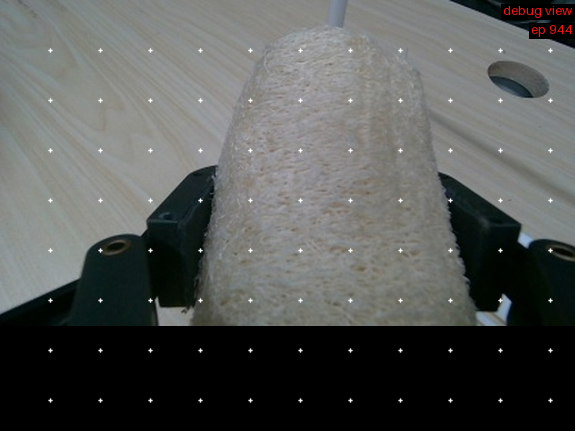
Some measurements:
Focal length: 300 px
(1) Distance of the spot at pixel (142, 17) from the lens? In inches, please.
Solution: The camera is 12 inches from the spot at pixel (142, 17).
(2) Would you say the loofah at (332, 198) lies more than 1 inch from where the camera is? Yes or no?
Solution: Yes.
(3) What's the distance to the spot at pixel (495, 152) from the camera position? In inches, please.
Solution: That's 8 inches.
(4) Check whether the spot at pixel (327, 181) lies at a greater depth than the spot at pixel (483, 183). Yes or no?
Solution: No.
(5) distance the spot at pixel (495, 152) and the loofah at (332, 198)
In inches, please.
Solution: Looks like 8 inches.
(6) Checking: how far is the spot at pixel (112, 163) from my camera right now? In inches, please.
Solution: Close to 8 inches.
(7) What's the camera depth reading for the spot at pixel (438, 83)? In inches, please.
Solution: Roughly 10 inches from the viewpoint.
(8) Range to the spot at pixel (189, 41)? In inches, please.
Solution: Roughly 11 inches.
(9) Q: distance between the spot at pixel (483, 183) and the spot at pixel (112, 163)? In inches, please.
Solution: Estimated: 10 inches.
